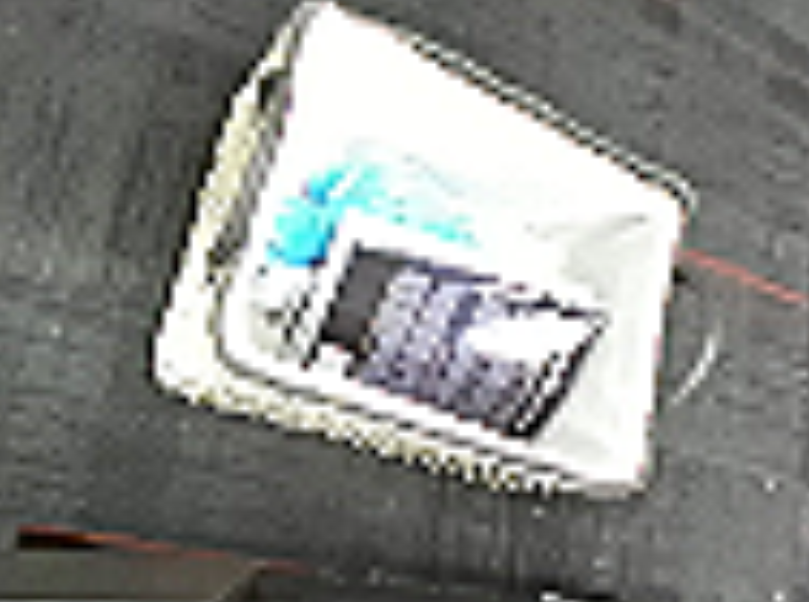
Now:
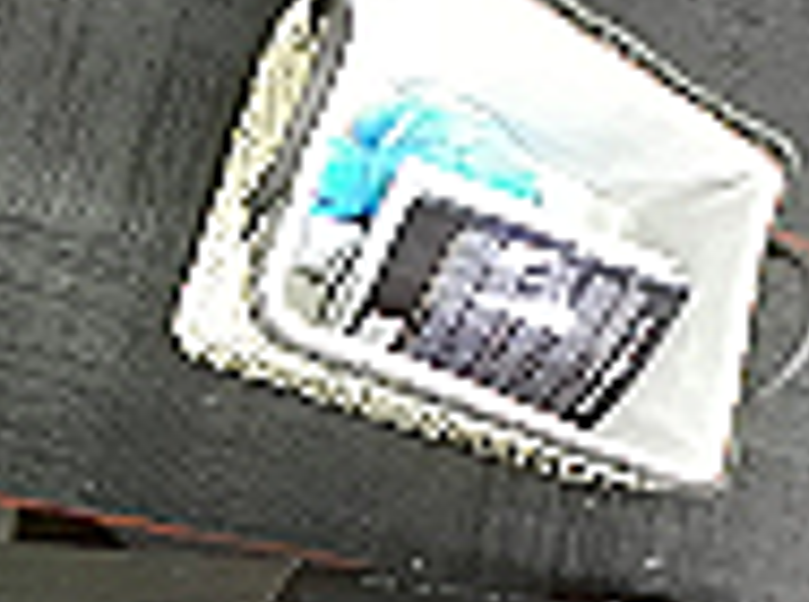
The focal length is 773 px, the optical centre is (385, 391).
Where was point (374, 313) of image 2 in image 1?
[326, 346]
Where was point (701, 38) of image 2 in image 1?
[622, 91]
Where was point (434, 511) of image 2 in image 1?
[394, 523]
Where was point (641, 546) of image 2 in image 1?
[589, 550]
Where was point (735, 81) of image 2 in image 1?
[653, 128]
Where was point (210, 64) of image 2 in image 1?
[178, 134]
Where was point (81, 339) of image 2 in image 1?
[71, 379]
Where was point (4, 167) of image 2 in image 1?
out of view
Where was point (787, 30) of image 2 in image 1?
[700, 79]
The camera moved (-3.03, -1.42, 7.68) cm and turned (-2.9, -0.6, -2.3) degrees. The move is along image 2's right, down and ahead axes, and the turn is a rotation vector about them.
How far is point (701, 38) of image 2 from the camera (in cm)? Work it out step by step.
In image 1: (622, 91)
Lens distortion: small
Without the rotation = (622, 91) rotated by (2.9, 0.6, 2.3) degrees = (649, 54)
Shift in x = 649 - 701 = -52 px
Pixels from centre = 649 - 385 = 264 px
Depth = (focal length × move right - pixels from centre × move ahead) / shift = (773 × (-3.03) - 264 × 7.68) / (-52) = (-2342.19 - 2027.52) / (-52) = -4369.71 / (-52) = 84.0 cm
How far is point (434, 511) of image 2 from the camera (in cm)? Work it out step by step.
In image 1: (394, 523)
Lens distortion: small
Without the rotation = (394, 523) rotated by (2.9, 0.6, 2.3) degrees = (398, 483)
Shift in x = 398 - 434 = -36 px
Pixels from centre = 398 - 385 = 13 px
Depth = (focal length × move right - pixels from centre × move ahead) / shift = (773 × (-3.03) - 13 × 7.68) / (-36) = (-2342.19 - 99.84) / (-36) = -2442.03 / (-36) = 67.8 cm
